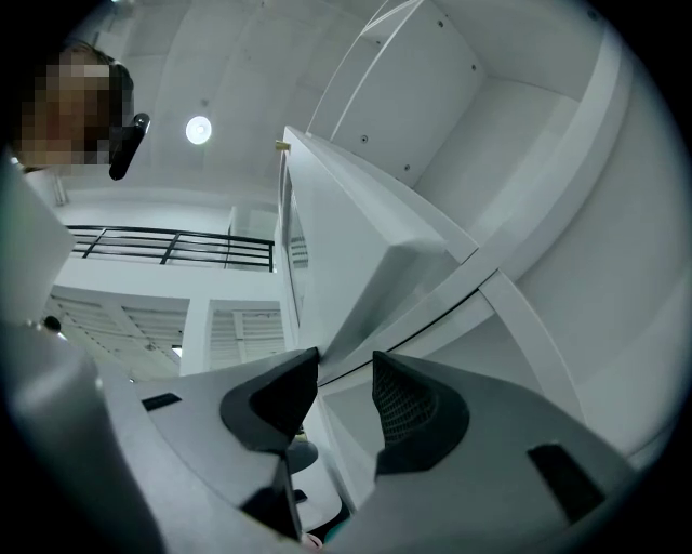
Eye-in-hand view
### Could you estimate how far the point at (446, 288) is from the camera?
about 81 millimetres

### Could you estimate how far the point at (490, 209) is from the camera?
about 229 millimetres

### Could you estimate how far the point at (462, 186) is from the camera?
about 273 millimetres

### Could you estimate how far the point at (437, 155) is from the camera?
about 312 millimetres

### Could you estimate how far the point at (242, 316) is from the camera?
about 1879 millimetres

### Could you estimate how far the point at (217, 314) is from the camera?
about 1681 millimetres

